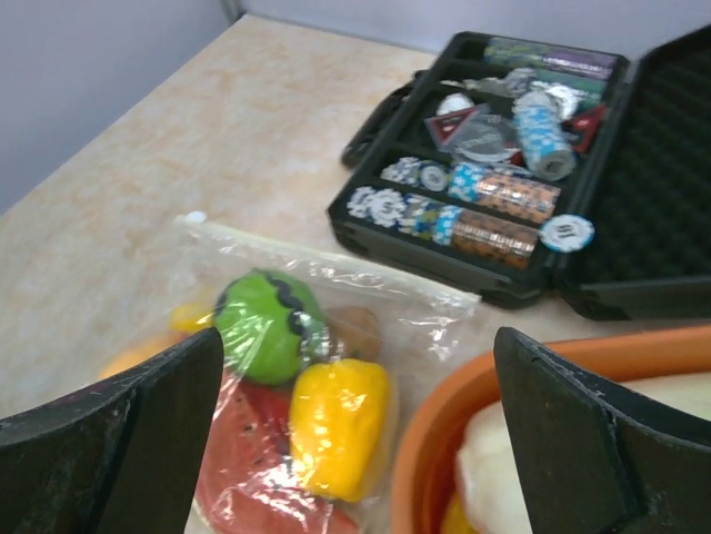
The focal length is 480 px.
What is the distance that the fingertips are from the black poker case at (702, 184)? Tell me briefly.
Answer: 355 mm in a straight line.
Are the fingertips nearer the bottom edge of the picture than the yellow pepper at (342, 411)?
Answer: No.
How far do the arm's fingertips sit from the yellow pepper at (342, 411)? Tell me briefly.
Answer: The yellow pepper at (342, 411) is 176 mm away.
